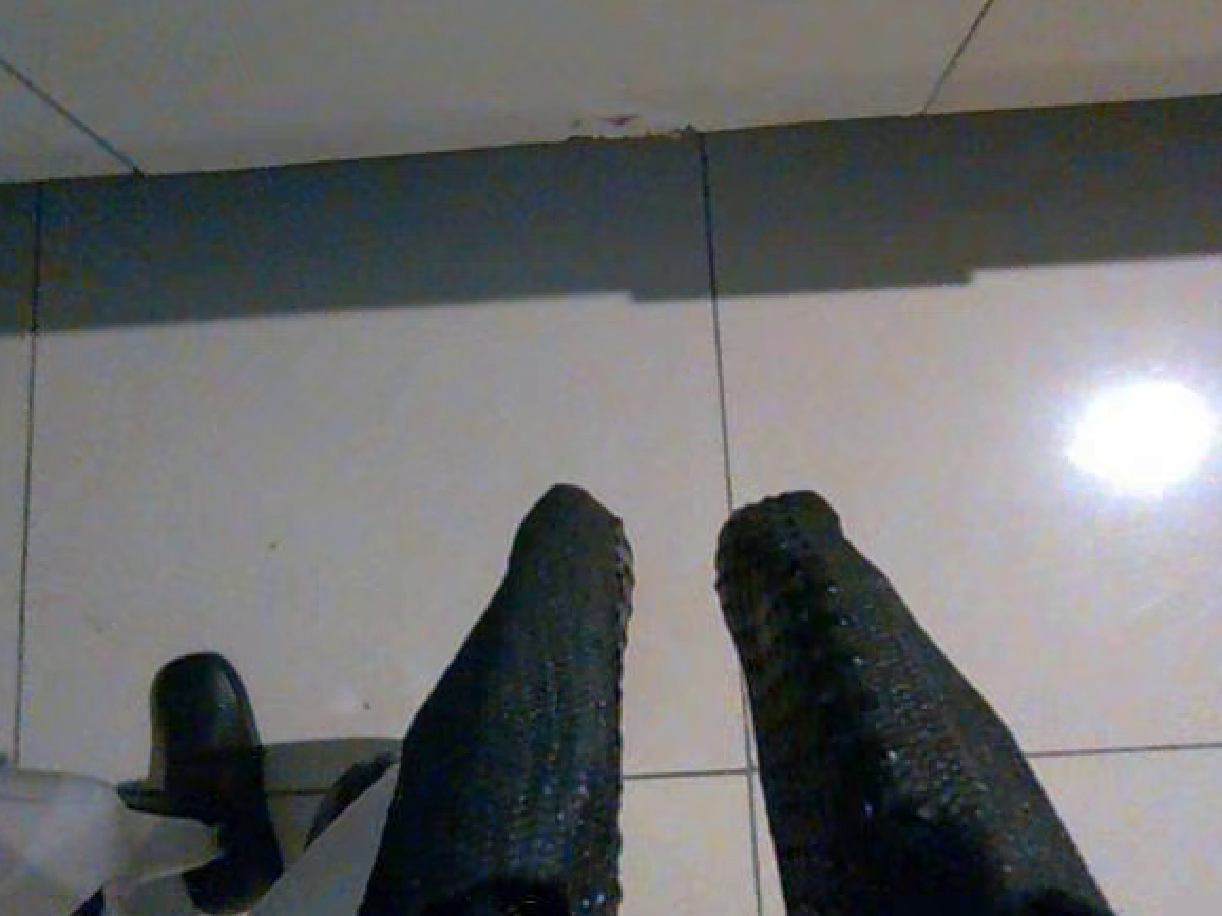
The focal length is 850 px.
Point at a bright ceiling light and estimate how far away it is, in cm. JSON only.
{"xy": [1144, 435], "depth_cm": 66.7}
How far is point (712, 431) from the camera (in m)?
0.669
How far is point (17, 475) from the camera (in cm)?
68.6
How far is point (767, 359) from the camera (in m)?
0.677
